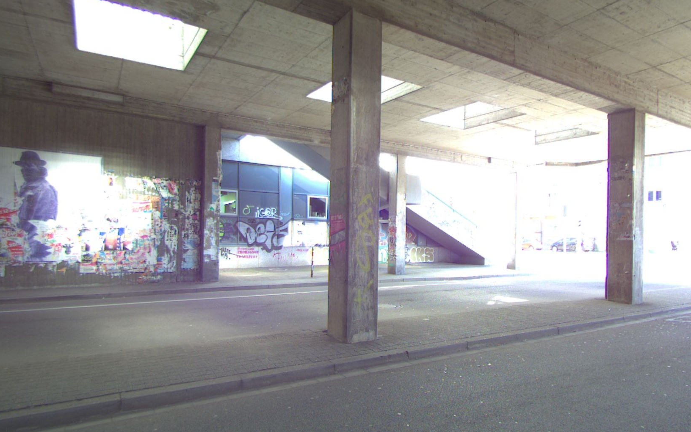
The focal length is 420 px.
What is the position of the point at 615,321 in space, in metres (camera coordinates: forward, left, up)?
(7.14, -4.68, -1.76)

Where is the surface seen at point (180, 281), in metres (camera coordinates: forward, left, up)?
(11.59, 4.60, -1.77)

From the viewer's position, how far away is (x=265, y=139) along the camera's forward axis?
56.0 ft

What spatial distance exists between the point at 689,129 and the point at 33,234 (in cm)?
1676

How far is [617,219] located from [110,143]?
12.5 m

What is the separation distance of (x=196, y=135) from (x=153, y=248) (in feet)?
11.1

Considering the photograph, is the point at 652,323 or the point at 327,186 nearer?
the point at 327,186

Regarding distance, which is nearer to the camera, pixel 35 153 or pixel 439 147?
pixel 35 153

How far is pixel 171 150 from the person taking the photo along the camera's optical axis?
12038 millimetres

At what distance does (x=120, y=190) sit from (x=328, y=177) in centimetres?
816

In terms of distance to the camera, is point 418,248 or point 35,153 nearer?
point 35,153

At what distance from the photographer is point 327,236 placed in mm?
5512

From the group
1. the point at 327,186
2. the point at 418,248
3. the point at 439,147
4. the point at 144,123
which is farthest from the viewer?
the point at 418,248

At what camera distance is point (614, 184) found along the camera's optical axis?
30.0 feet

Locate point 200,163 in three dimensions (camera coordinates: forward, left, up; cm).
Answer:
(1227, 422, 147)

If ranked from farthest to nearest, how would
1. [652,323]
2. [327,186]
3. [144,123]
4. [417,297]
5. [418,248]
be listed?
[418,248]
[144,123]
[417,297]
[652,323]
[327,186]

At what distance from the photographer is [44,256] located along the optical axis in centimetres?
1041

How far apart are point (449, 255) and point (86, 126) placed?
57.1 ft

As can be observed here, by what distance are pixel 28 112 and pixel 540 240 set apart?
54376 mm

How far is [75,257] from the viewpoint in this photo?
423 inches

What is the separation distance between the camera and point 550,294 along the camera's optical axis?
10.2 m

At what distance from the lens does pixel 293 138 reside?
1417cm

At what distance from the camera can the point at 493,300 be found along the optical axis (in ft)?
30.3
